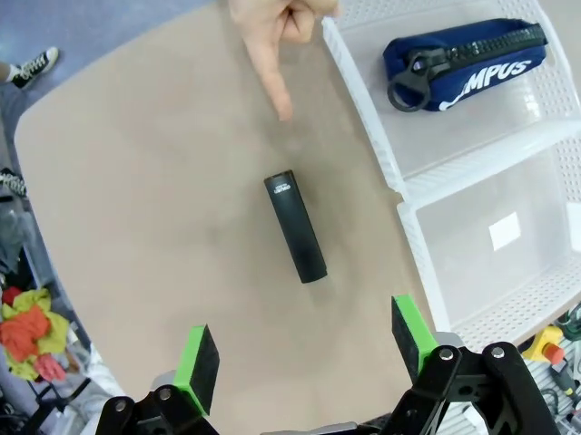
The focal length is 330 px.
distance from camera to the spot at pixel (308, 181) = 36.7 centimetres.
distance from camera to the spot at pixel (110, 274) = 34.8 centimetres.
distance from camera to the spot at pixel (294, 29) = 26.0 centimetres.
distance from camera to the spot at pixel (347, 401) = 41.1 centimetres.
